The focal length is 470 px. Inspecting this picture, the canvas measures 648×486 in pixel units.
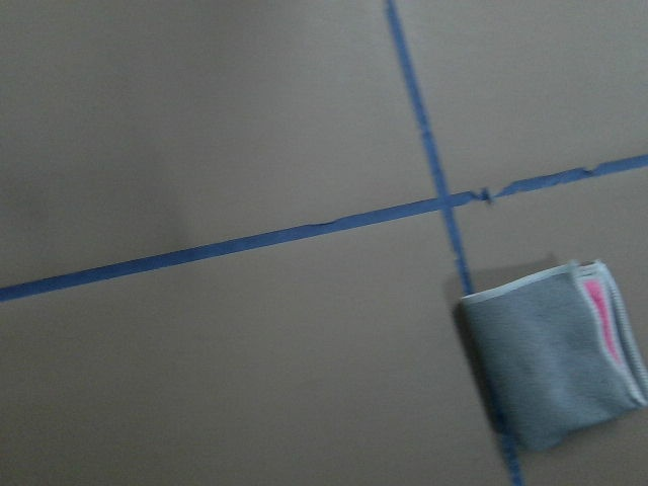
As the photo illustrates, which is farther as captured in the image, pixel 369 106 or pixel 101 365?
pixel 369 106

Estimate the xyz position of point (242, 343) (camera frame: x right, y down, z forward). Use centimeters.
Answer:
(-6.2, 7.4, 35.5)

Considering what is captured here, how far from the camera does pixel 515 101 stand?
0.390 m

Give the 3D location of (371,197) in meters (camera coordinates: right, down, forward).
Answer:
(0.037, -0.038, 0.372)

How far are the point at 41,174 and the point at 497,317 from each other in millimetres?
357

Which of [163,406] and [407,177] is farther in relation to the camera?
[407,177]

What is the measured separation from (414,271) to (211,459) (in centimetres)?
20.8

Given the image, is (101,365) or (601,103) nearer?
(101,365)

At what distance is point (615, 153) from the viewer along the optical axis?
39.7 cm

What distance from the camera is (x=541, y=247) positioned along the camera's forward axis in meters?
0.385

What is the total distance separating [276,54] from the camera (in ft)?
1.216

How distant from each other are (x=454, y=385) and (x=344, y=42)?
0.285 meters

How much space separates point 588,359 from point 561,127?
0.623 ft

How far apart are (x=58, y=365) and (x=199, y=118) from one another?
0.209 m

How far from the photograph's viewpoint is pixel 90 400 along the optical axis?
34.2 centimetres

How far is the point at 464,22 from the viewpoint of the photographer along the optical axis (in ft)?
1.279

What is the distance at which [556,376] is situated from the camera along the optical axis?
35.9 cm

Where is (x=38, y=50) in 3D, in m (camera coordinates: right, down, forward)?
(-0.214, -0.147, 0.352)

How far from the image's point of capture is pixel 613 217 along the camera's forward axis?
0.393 metres

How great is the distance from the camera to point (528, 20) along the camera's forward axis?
39.6cm

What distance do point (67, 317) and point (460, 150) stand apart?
1.074 feet
